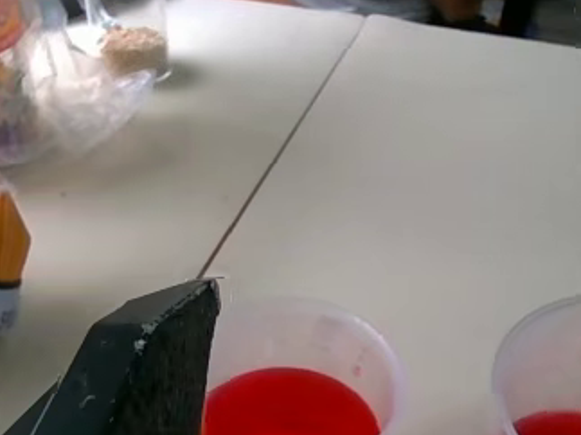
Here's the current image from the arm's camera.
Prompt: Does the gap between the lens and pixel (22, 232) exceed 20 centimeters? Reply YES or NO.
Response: YES.

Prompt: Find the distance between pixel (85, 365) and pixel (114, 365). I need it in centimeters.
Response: 0.3 centimeters.

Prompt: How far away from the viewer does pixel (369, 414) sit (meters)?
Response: 0.236 meters.

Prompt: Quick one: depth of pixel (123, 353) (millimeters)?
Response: 72 millimeters.

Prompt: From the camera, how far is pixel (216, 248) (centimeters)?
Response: 41.1 centimeters.

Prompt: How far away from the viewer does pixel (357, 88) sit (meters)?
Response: 0.589 meters.

